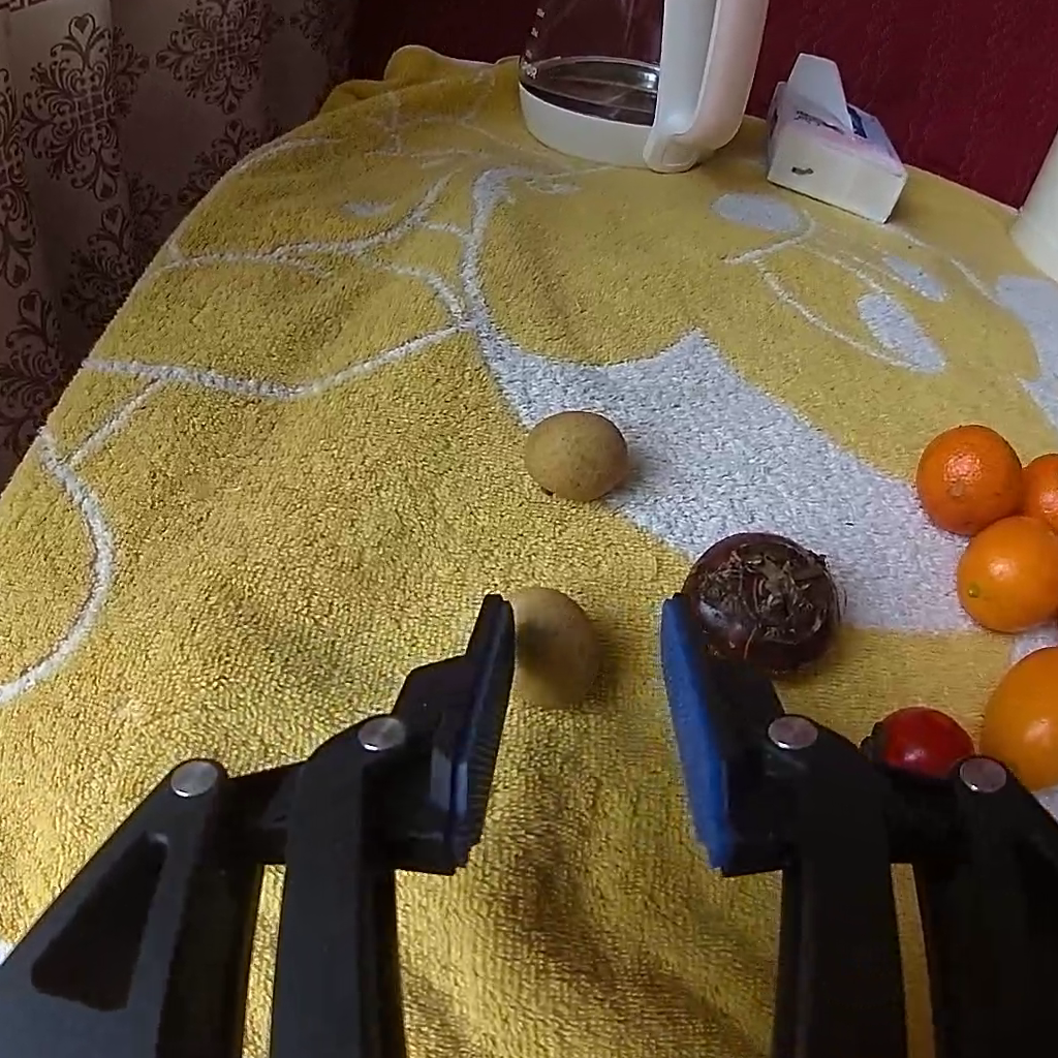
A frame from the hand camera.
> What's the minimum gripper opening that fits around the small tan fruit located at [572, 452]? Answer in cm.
About 3 cm
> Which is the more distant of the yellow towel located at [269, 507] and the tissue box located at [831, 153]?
The tissue box
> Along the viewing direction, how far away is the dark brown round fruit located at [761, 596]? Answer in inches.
About 6 in
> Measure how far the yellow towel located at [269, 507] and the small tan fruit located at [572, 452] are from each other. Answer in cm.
About 9 cm
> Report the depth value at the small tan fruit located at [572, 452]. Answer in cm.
About 17 cm
